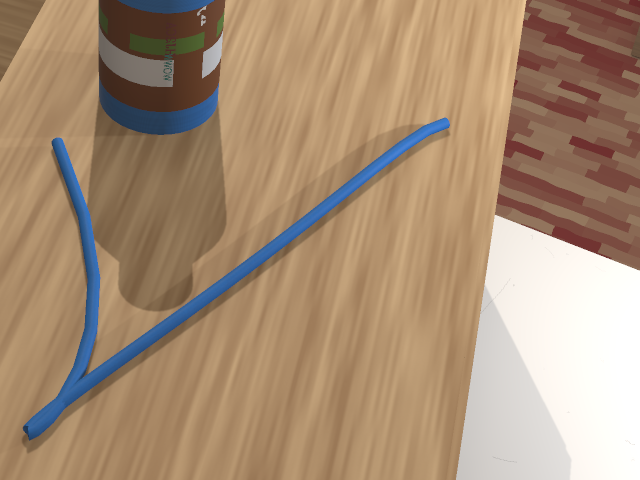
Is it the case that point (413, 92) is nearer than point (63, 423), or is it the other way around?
point (63, 423)

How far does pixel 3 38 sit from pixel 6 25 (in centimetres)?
1.2

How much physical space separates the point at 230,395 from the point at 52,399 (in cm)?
7.5

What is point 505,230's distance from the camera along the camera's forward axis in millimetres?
1036

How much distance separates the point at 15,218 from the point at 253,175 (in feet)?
0.39

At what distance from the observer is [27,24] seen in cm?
96.5

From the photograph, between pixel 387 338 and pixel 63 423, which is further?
pixel 387 338

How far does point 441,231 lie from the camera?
71.6cm

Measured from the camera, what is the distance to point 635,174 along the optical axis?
207.1cm

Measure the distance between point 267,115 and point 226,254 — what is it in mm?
104

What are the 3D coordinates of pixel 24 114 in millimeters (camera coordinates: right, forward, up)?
(-149, 744, 63)

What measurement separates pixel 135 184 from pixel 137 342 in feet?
0.35

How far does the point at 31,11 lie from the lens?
957 millimetres

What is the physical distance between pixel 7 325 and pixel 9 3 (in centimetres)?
37.3

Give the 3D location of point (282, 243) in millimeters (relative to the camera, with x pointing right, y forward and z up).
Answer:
(-18, 692, -2)

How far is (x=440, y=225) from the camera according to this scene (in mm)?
719

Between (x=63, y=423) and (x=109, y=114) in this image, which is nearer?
(x=63, y=423)

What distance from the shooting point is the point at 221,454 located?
60.8cm

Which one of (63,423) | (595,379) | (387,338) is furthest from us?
(595,379)

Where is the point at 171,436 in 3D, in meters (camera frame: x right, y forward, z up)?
(-0.061, 0.611, -0.081)

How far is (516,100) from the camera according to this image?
2.16m

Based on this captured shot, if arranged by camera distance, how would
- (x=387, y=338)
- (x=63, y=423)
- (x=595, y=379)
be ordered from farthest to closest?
(x=595, y=379) → (x=387, y=338) → (x=63, y=423)

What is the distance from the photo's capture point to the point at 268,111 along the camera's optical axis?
2.513 ft
